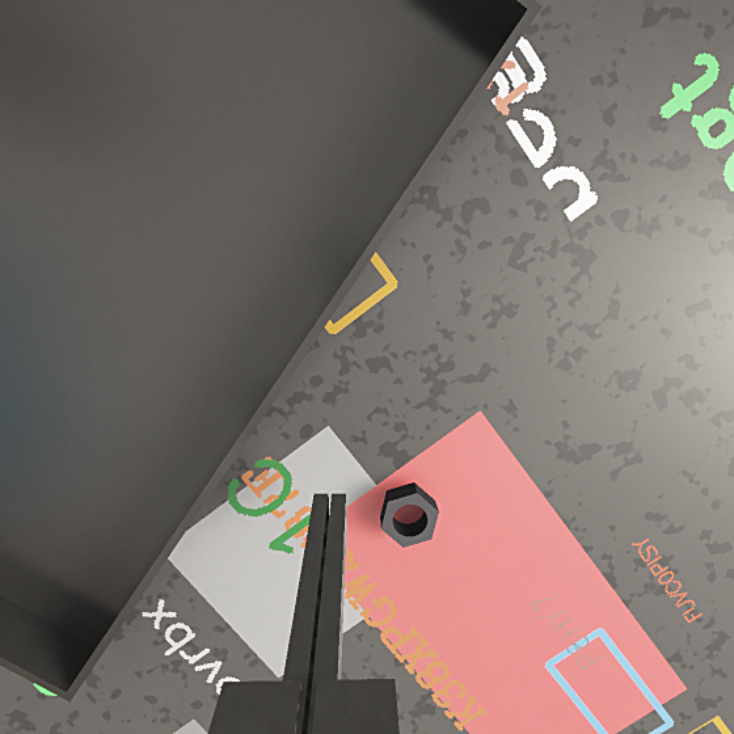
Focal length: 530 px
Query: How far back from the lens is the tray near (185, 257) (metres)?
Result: Maybe 0.181 m.
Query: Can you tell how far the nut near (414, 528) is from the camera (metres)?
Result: About 0.200 m.
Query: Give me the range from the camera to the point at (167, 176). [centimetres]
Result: 17.6 cm from the camera.
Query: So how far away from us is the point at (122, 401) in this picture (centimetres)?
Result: It's 19.0 cm away.
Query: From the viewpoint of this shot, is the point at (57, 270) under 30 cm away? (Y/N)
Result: Y
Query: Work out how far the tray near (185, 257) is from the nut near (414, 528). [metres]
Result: Straight line: 0.129 m.
